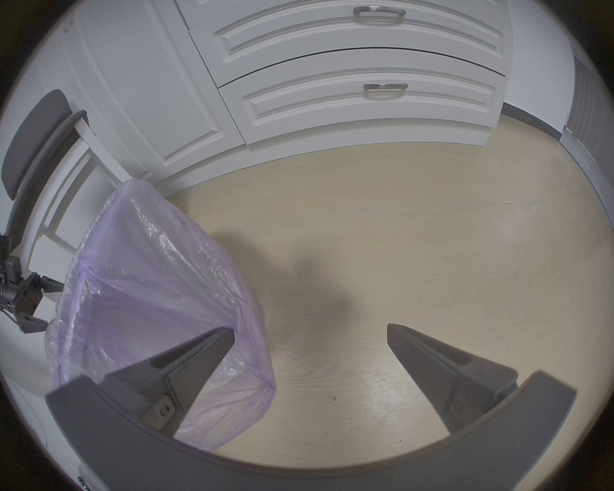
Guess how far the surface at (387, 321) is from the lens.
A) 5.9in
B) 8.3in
B
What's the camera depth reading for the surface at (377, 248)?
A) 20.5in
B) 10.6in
B
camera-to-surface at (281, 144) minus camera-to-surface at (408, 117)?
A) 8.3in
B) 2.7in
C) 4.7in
C
